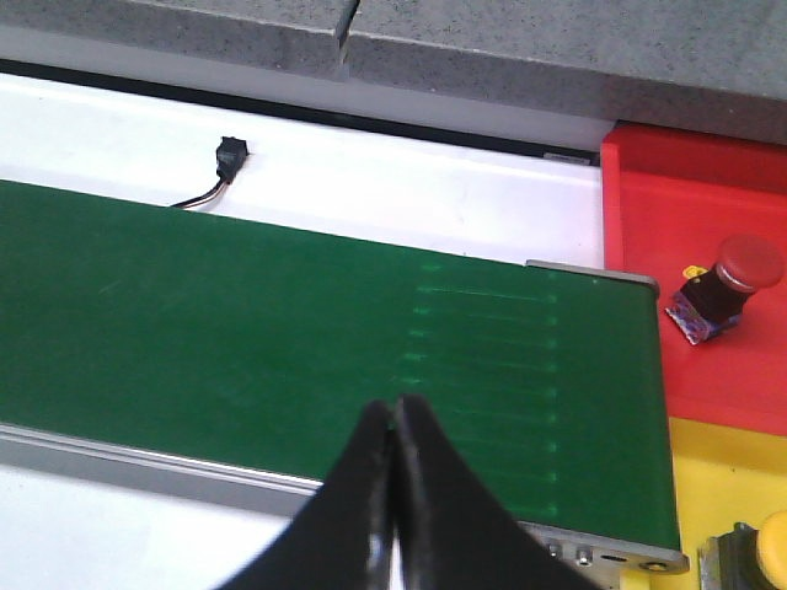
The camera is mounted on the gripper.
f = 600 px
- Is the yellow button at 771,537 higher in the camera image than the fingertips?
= no
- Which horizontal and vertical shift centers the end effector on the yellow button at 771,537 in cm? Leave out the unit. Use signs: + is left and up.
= (-16.6, -13.1)
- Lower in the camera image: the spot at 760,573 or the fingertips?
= the spot at 760,573
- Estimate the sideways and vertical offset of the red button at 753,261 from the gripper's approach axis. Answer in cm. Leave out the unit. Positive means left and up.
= (-21.0, -4.5)
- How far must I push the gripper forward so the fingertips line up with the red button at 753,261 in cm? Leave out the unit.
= 24.6
